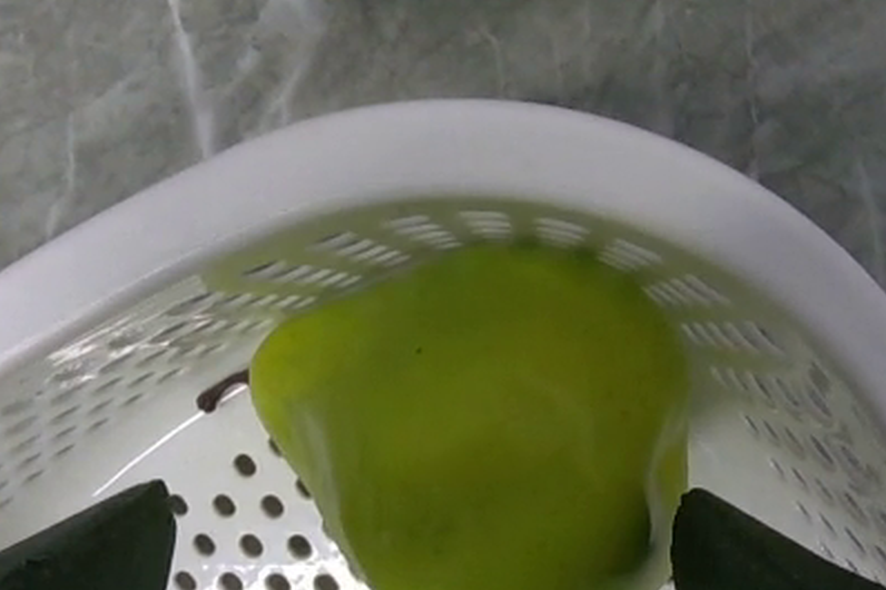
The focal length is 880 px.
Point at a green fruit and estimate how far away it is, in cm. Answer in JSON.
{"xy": [477, 413], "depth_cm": 13.4}
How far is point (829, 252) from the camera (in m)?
0.103
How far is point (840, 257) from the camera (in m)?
0.103
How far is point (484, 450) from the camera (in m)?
0.134
